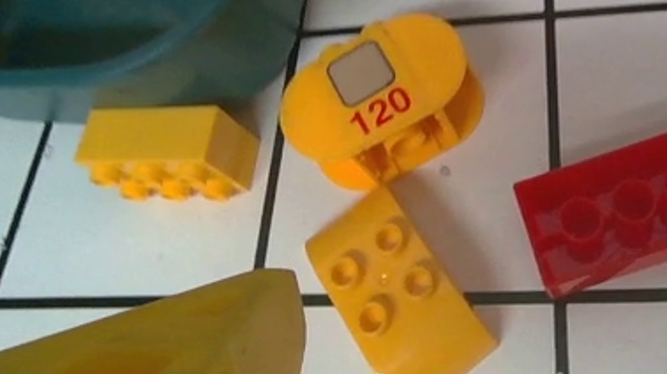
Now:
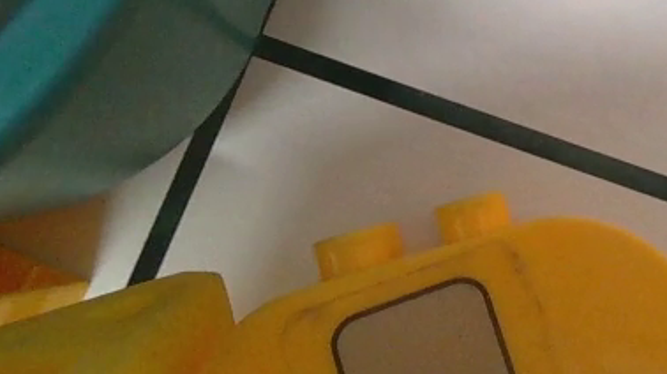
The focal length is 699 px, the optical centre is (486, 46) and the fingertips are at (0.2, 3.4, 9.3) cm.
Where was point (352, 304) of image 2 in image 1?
[331, 58]
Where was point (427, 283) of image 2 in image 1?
[355, 45]
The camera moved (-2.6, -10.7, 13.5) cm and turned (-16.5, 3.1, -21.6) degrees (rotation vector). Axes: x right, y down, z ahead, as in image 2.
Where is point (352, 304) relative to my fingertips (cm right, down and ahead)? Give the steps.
In image 1: (331, 58)
Lens distortion: small
With the camera's turn undone = (331, 58) rotated by (16.5, -3.1, 21.6) degrees = (329, -215)
Shift in y = -215 - 304 = -519 px
Pixels from centre = -215 - 46 = -261 px
Depth = (focal length × move down - pixels from centre × move ahead) / shift = (699 × (-10.7) - (-261) × 13.5) / (-519) = (-7479.3 - (-3523.5)) / (-519) = -3955.8 / (-519) = 7.6 cm
Right of the camera = (x - centre x) × depth / focal length = (352 - 486) × 7.6 / 699 = -1.5 cm
Down from the camera = (y - centre y) × depth / focal length = (304 - 46) × 7.6 / 699 = 2.8 cm
From the fingertips = (right, down, depth) - fingertips = (-1.5, 2.8, 7.6) - (0.2, 3.4, 9.3) = (-1.7, -0.6, -1.7) cm
If I closed now, would that point be between the fingertips? maybe
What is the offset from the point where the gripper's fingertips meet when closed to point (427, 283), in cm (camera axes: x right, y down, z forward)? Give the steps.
In image 1: (355, 45)
Lens distortion: small
With the camera's turn undone = (355, 45) rotated by (16.5, -3.1, 21.6) degrees = (358, -219)
Shift in y = -219 - 283 = -502 px
Pixels from centre = -219 - 46 = -265 px
Depth = (focal length × move down - pixels from centre × move ahead) / shift = (699 × (-10.7) - (-265) × 13.5) / (-502) = (-7479.3 - (-3577.5)) / (-502) = -3901.8 / (-502) = 7.8 cm
Right of the camera = (x - centre x) × depth / focal length = (427 - 486) × 7.8 / 699 = -0.7 cm
Down from the camera = (y - centre y) × depth / focal length = (283 - 46) × 7.8 / 699 = 2.6 cm
From the fingertips = (right, down, depth) - fingertips = (-0.7, 2.6, 7.8) - (0.2, 3.4, 9.3) = (-0.9, -0.8, -1.5) cm
If I closed now, would that point be between the fingertips? maybe
